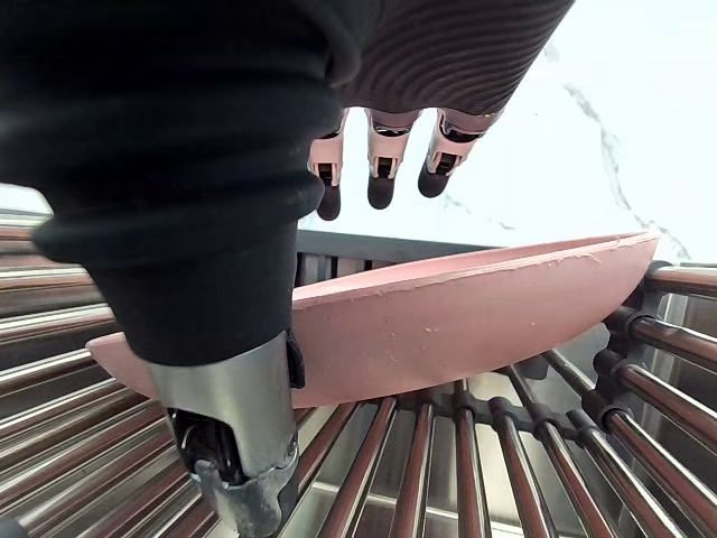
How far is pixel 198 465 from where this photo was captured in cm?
6.4

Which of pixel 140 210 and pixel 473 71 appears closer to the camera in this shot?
pixel 140 210

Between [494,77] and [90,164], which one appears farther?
[494,77]

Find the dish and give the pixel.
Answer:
(448,325)

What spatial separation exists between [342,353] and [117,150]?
70 millimetres

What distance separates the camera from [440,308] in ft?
0.289

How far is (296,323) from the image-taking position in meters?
0.090

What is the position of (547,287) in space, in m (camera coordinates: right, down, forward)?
(0.051, 0.001, 0.086)

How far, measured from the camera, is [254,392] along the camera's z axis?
2.44 inches

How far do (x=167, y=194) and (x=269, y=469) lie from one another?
0.186ft

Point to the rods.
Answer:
(471,450)

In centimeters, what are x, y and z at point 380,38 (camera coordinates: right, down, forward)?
(0.6, -4.5, 6.2)

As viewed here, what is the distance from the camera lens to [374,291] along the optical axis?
3.44 inches

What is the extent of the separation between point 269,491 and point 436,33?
95 millimetres

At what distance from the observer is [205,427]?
2.42 inches

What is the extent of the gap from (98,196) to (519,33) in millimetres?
74

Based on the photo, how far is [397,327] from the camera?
91 millimetres

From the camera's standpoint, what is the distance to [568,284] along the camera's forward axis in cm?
8.7
